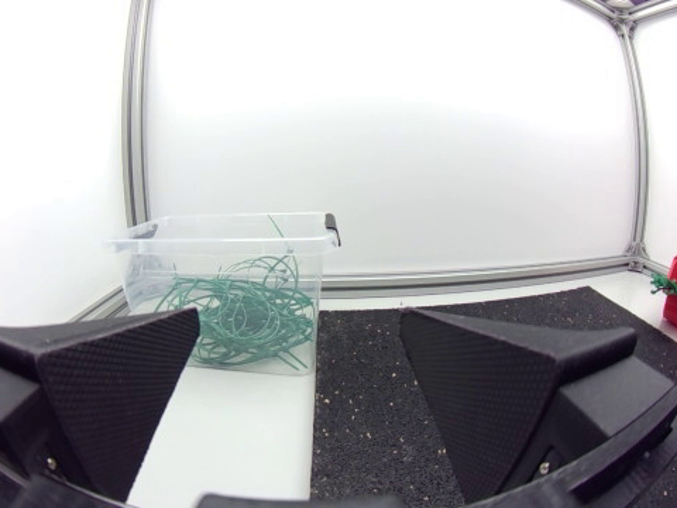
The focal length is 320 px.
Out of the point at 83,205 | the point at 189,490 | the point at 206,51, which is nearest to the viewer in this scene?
the point at 189,490

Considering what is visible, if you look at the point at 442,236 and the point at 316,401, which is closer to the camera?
the point at 316,401

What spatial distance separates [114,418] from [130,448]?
14mm

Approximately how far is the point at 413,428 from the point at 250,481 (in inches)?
6.11

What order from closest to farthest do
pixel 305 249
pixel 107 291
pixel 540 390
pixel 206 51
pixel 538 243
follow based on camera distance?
1. pixel 540 390
2. pixel 305 249
3. pixel 107 291
4. pixel 206 51
5. pixel 538 243

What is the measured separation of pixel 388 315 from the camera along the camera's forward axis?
512 millimetres

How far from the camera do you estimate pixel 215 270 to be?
31.7 centimetres

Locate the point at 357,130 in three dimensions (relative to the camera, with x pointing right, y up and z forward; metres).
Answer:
(0.040, 0.232, 0.574)

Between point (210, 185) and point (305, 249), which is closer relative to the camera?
point (305, 249)

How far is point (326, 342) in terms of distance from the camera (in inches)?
16.97

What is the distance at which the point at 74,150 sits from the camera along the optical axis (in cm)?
36.1

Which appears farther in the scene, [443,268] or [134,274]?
[443,268]

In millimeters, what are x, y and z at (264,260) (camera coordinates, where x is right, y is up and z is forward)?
(-73, -7, 313)

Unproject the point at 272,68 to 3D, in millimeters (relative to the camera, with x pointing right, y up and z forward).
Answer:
(-118, 355, 530)

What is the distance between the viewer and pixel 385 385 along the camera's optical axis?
1.101 ft

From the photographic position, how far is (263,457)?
24.1cm

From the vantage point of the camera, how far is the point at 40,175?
291mm

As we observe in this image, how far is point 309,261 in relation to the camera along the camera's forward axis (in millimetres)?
317

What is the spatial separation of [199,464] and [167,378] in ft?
0.695

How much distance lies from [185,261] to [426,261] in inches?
19.10

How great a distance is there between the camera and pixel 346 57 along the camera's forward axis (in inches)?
20.99

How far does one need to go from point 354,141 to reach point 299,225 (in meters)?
0.218

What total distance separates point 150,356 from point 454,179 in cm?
63.4
